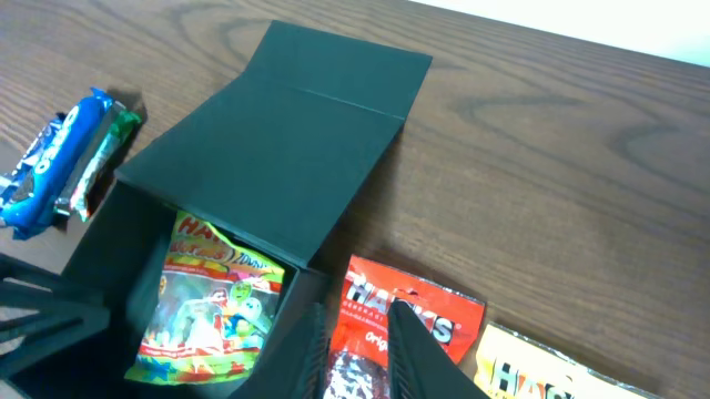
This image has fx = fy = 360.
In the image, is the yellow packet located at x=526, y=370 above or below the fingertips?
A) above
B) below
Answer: B
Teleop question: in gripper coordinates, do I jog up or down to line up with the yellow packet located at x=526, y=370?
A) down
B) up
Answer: A
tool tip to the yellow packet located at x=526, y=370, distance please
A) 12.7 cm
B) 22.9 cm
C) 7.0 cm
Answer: B
